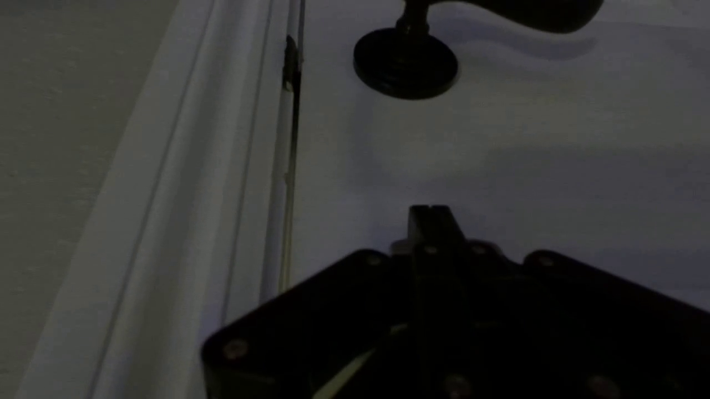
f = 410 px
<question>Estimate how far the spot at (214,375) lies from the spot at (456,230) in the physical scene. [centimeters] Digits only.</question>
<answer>9.4</answer>
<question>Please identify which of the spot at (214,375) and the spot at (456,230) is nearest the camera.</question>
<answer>spot at (214,375)</answer>
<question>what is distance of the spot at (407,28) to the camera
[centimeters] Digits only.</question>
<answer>26.2</answer>
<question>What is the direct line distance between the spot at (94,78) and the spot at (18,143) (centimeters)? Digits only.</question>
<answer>5.4</answer>
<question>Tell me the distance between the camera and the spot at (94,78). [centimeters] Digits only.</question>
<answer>22.7</answer>
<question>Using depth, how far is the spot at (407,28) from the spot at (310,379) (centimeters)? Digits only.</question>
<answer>23.4</answer>
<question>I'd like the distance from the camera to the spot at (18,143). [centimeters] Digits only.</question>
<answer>19.6</answer>
